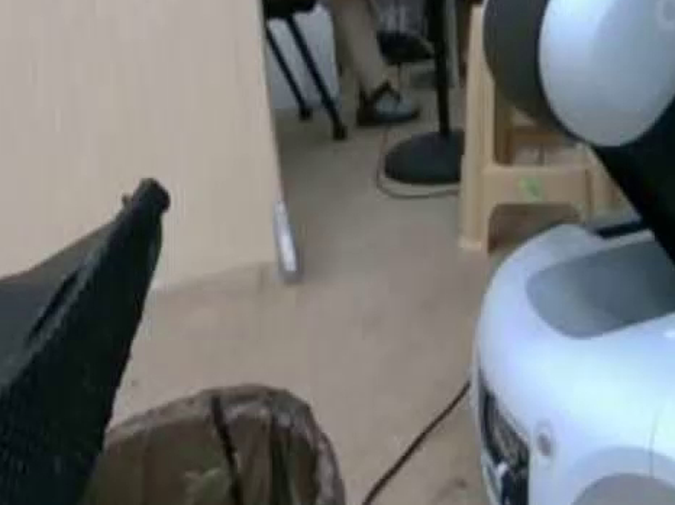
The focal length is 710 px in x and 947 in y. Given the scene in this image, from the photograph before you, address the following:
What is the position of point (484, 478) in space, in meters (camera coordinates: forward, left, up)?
(0.848, -0.181, -0.207)

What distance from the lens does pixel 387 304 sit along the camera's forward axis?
1417 mm

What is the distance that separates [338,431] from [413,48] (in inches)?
99.64

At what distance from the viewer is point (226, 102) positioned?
1577 millimetres

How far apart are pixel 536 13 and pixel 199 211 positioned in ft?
3.679

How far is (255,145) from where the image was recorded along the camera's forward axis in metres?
1.606

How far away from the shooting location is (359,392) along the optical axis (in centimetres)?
115.8

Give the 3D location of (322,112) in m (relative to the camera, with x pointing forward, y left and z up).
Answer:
(2.851, 0.052, 0.423)

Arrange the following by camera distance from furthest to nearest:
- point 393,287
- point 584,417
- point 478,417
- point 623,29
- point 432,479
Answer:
1. point 393,287
2. point 432,479
3. point 478,417
4. point 584,417
5. point 623,29

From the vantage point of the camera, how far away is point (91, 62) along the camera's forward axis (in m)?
1.523

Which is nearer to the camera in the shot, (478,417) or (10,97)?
(478,417)

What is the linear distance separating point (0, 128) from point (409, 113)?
4.774ft

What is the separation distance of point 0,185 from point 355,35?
133.3cm

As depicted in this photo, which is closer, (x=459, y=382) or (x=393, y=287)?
(x=459, y=382)

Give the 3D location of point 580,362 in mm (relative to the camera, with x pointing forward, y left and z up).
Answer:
(649, -231, -79)

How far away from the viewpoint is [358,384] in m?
1.184

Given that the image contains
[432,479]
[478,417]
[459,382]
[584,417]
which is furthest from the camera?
[459,382]

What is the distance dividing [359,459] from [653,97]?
594 millimetres

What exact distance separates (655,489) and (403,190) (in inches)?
57.35

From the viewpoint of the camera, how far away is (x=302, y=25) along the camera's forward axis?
9.308 feet

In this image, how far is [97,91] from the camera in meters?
1.537

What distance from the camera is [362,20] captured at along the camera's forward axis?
2.529 m

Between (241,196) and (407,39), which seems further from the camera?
(407,39)
